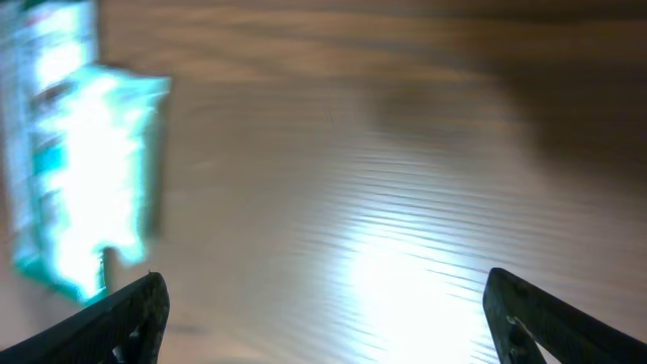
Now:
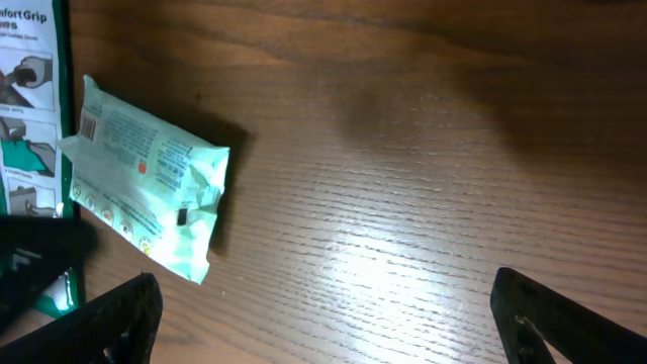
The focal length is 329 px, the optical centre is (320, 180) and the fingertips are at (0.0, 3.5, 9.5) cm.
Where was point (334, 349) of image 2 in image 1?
[329, 347]
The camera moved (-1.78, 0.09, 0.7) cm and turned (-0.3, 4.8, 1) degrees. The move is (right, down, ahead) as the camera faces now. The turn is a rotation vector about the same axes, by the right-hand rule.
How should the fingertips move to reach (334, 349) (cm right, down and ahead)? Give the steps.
In image 1: (329, 347)
Lens distortion: small
Corrected for the turn = (329, 347) rotated by (0.3, -4.8, -1) degrees = (304, 345)
Disparity in x = 304 - 334 = -30 px
Pixels from centre = 304 - 320 = -16 px
Depth = (focal length * move right - pixels from centre * move ahead) / disparity = (329 * (-1.78) - (-16) * 0.7) / (-30) = (-585.62 - (-11.2)) / (-30) = -574.42 / (-30) = 19.1 cm
Right of the camera = (x - centre x) * depth / focal length = (334 - 320) * 19.1 / 329 = 0.8 cm
Down from the camera = (y - centre y) * depth / focal length = (349 - 180) * 19.1 / 329 = 9.8 cm
From the fingertips = (right, down, depth) - fingertips = (0.8, 9.8, 19.1) - (0.0, 3.5, 9.5) = (0.8, 6.3, 9.6) cm
Between the fingers? no
